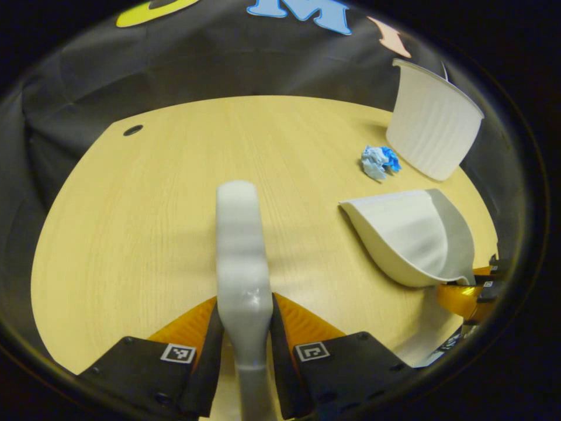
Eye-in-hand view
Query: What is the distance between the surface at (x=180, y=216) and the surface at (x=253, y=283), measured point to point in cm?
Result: 14.8 cm.
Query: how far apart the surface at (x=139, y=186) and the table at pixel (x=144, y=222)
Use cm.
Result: 8.2 cm.
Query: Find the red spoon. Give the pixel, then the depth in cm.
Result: Not in the image.
